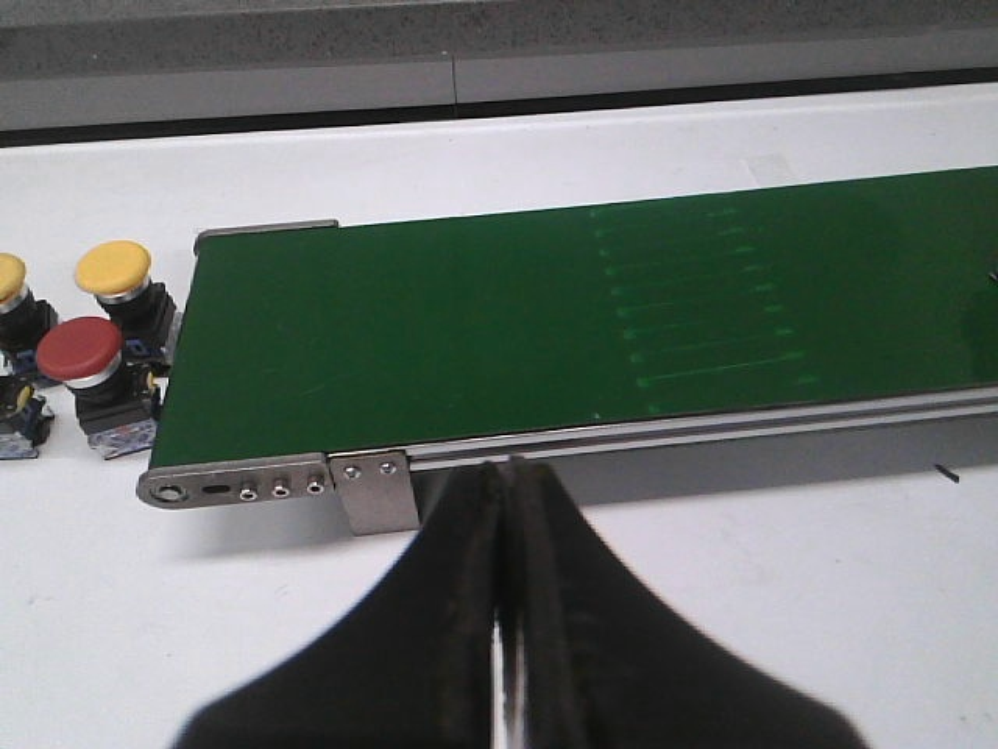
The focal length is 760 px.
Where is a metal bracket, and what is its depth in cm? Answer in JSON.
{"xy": [371, 482], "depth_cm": 34.6}
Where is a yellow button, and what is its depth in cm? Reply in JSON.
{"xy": [113, 269], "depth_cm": 40.2}
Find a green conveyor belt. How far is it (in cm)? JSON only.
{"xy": [448, 328], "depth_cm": 37.8}
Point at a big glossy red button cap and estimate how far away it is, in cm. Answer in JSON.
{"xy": [78, 350], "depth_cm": 36.6}
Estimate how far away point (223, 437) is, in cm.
33.8
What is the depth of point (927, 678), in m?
0.333
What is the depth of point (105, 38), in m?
0.546
